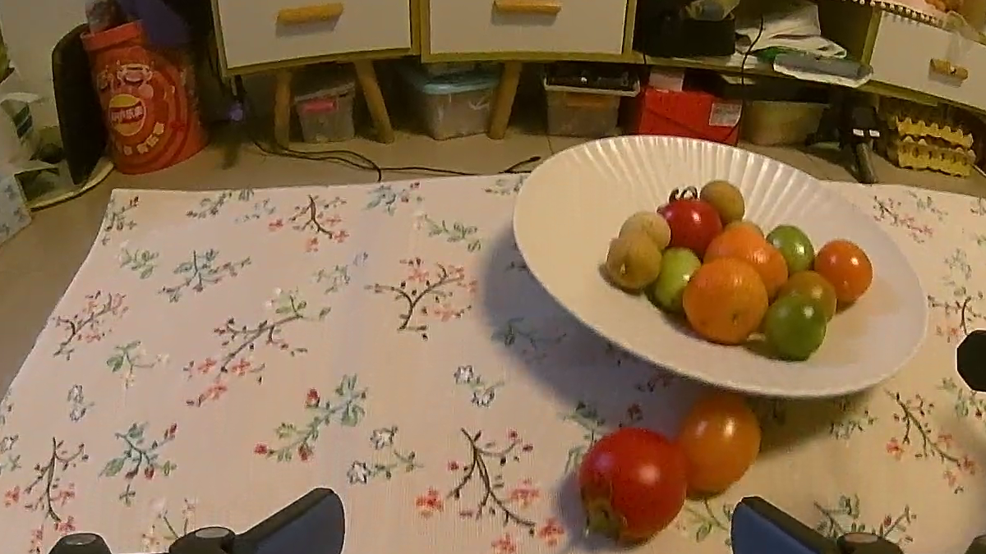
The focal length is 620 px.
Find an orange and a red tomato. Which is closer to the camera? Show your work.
Orange: at (727, 290), depth ≈ 24.3 cm
Red tomato: at (631, 476), depth ≈ 19.5 cm
Comparison: 19.5 < 24.3
Closer: red tomato
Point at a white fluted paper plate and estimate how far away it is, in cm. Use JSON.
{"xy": [572, 205], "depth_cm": 30.5}
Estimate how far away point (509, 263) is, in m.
0.316
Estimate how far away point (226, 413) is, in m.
0.237
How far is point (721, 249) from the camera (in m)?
0.275
